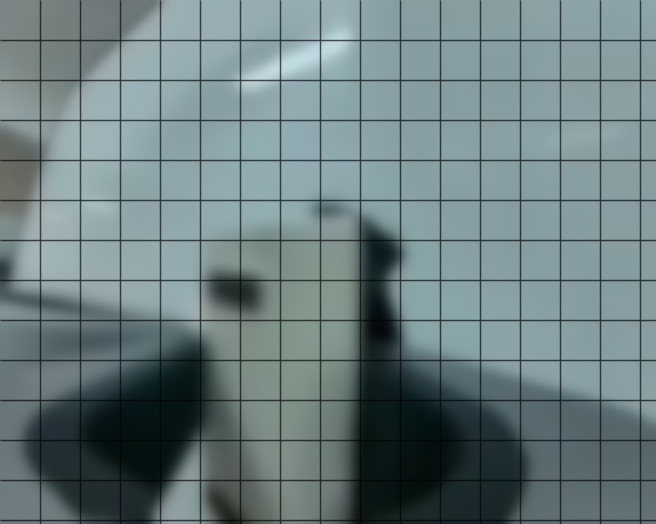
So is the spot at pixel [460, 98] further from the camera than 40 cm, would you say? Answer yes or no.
no
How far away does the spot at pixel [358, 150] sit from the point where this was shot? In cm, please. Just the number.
19.9
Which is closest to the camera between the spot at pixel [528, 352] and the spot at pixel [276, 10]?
spot at pixel [528, 352]
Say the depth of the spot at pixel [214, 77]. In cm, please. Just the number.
29.2
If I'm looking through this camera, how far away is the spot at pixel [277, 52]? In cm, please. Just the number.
24.8
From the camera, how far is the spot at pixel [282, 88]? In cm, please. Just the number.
24.0
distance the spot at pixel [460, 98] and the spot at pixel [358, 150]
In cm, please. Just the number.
7.2
